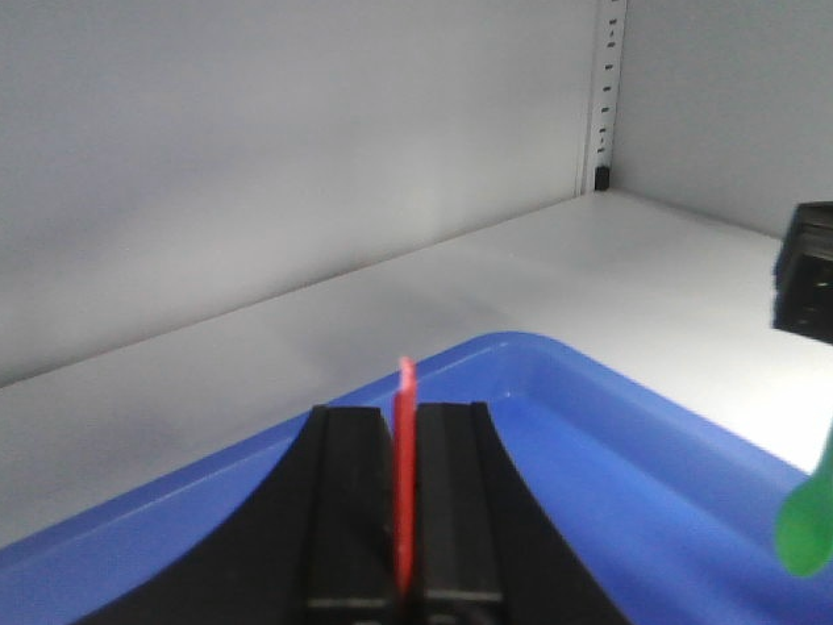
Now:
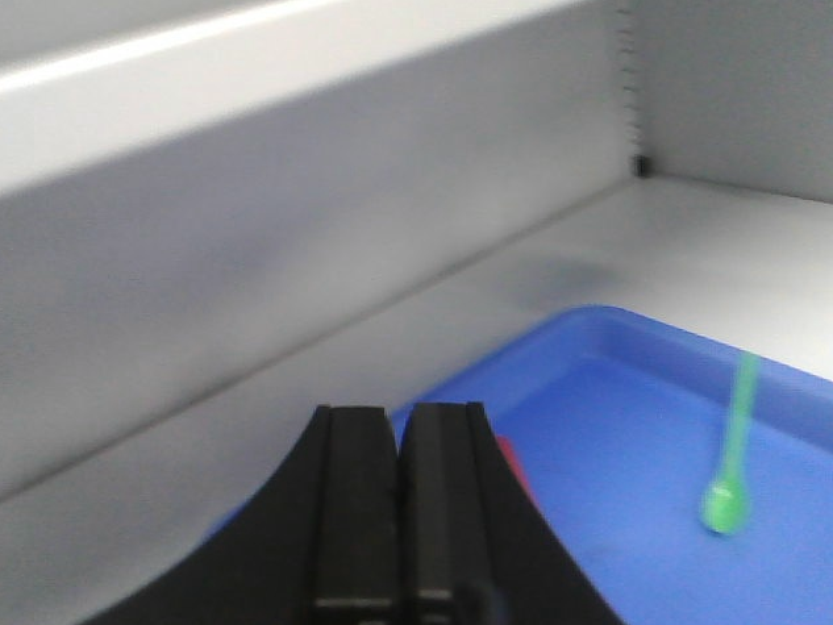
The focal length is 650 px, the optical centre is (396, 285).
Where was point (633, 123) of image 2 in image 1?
[602, 128]
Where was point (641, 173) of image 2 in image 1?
[602, 186]
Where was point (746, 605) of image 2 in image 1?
out of view
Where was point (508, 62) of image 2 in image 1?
[473, 25]
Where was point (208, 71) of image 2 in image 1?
out of view
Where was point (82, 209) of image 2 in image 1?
out of view
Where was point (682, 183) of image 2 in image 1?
[643, 205]
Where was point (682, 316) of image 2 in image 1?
[626, 360]
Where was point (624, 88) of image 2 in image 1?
[598, 86]
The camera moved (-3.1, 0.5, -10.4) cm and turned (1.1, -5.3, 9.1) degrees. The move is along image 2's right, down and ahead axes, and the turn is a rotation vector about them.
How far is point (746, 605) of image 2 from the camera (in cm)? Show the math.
Same point in image 1: out of view, so can't triangulate
Depth by eye ≈ 28.1 cm
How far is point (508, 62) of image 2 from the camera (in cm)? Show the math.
Same point in image 1: (473, 25)
Lens distortion: small
Without the rotation = (473, 25) rotated by (-1.1, 5.3, -9.1) degrees = (492, 23)
Disparity in y = 23 - 62 = -39 px
Pixels from centre = 23 - 285 = -262 px
Depth = (focal length · move down - pixels from centre · move ahead) / disparity = (650 · 0.5 - (-262) · (-10.4)) / (-39) = (325 - 2724.8) / (-39) = -2399.8 / (-39) = 61.5 cm
